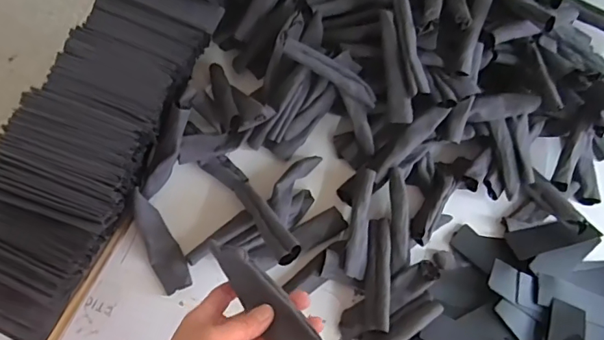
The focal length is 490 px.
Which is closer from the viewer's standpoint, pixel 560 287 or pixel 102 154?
pixel 102 154

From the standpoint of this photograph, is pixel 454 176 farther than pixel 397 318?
Yes

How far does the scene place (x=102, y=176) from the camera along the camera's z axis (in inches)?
23.33

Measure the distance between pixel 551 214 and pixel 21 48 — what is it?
1702mm

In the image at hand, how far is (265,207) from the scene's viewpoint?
624 millimetres

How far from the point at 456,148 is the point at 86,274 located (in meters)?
0.559

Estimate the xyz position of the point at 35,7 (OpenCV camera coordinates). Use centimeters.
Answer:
(-95.5, -58.3, 175.5)

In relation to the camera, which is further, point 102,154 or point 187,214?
point 187,214

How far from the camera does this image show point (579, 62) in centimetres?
72.4

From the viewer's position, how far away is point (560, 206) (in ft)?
2.396

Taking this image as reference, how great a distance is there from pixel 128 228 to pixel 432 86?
0.456m

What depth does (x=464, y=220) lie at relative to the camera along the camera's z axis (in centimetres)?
72.9

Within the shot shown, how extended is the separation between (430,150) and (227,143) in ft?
1.025

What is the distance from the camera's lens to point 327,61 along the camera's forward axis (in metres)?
0.662

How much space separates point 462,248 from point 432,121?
0.192 metres

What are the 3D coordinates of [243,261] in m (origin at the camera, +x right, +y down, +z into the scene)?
(-0.054, 0.085, 0.454)

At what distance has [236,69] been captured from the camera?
0.772 m

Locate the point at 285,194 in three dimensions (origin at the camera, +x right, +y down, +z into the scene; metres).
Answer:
(-0.023, 0.035, 0.676)

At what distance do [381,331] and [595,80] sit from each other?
0.487 metres

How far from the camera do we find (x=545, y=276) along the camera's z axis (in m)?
0.682

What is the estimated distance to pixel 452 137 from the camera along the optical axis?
69.4cm
